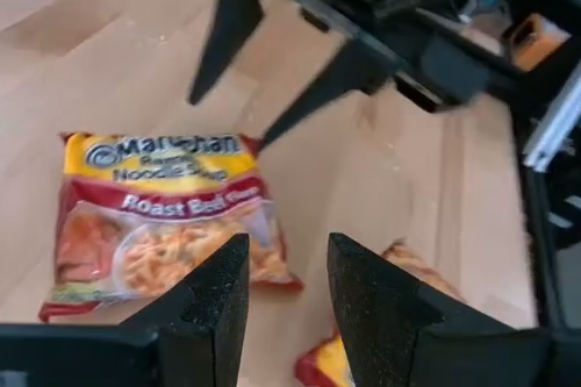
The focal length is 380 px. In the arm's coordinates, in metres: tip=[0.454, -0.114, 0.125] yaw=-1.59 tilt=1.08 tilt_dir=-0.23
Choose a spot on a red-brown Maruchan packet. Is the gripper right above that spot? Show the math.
Red-brown Maruchan packet: pixel (162, 194)
Spot straight below the gripper: (187, 358)
Offset right in the picture ≈ -0.031 m
Offset up in the picture ≈ 0.075 m
Picture right, in the arm's axes = (cos(yaw), sin(yaw)) = (cos(-1.59), sin(-1.59)) = (-0.019, -1.000)
Picture up, in the arm's axes = (-sin(yaw), cos(yaw)) = (1.000, -0.019)
Move = offset right * picture right + offset up * picture up = -0.031 * (-0.019, -1.000) + 0.075 * (1.000, -0.019) = (0.076, 0.030) m
Target = tip + move = (0.454, -0.114) + (0.076, 0.030) = (0.530, -0.084) m
Distance to move = sqrt(0.076^2 + 0.030^2) = 0.082 m
Lined up (within 0.02 m)? 0.082 >= 0.02, so no
